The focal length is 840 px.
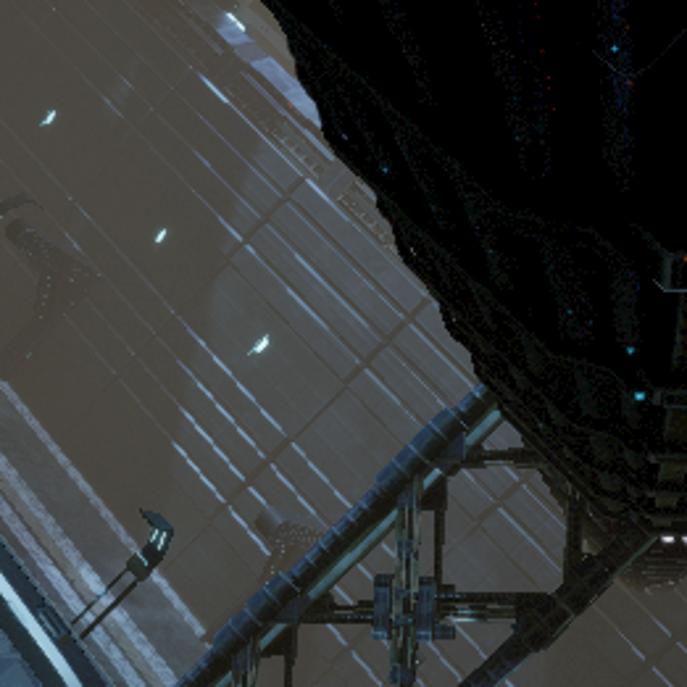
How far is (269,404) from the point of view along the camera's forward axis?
27.0 meters

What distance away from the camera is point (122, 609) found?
2226 cm

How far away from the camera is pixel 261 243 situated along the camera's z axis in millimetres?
28631

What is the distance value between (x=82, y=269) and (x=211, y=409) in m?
6.37

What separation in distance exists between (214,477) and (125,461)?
11.2 ft

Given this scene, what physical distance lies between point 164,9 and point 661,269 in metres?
33.5

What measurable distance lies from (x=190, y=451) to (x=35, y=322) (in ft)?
23.3

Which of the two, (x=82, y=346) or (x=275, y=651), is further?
(x=82, y=346)

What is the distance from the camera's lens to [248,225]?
29.0m

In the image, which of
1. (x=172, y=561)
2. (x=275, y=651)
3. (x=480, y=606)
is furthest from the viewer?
(x=172, y=561)

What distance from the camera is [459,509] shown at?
23812 mm

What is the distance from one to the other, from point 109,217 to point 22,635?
2440 cm

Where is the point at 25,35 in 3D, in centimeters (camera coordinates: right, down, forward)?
(-1104, -1024, 3465)

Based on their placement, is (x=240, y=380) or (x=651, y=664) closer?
(x=651, y=664)

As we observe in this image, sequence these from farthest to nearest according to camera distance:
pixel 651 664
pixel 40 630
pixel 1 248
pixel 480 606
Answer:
pixel 1 248
pixel 651 664
pixel 480 606
pixel 40 630

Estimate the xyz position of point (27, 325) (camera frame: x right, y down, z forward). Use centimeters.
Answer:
(-1024, -19, 2981)

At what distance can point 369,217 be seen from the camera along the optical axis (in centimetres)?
2843

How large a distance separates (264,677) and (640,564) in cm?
1526

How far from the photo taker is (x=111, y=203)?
31381 millimetres

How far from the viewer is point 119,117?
1263 inches

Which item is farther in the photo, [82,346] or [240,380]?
[82,346]

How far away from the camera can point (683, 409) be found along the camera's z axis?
3.99 m

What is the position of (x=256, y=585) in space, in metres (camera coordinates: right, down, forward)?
(-2.53, 7.20, 24.16)
